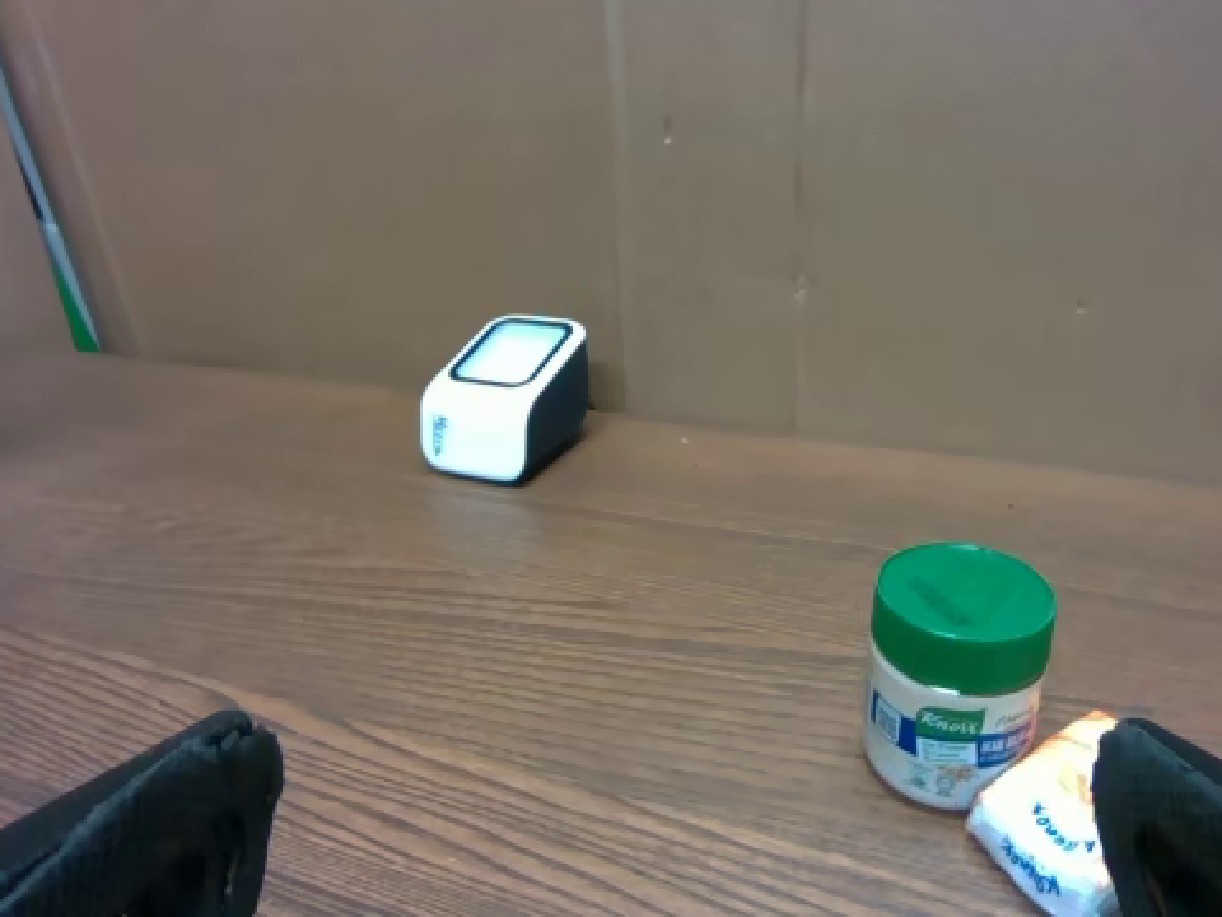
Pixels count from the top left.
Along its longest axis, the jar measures 10.1 centimetres.
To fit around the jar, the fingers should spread 6.0 centimetres.
